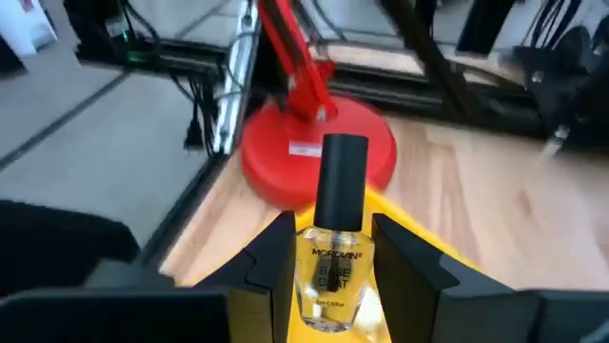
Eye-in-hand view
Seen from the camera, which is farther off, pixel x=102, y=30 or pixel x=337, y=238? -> pixel x=102, y=30
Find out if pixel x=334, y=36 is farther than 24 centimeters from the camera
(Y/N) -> Y
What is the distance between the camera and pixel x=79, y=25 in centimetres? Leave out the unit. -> 38.8
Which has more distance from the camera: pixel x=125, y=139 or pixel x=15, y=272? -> pixel x=125, y=139
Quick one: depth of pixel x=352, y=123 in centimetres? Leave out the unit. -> 29.8
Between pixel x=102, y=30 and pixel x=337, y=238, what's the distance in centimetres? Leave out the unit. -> 45.6
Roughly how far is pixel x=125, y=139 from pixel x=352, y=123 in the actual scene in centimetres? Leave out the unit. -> 145.7
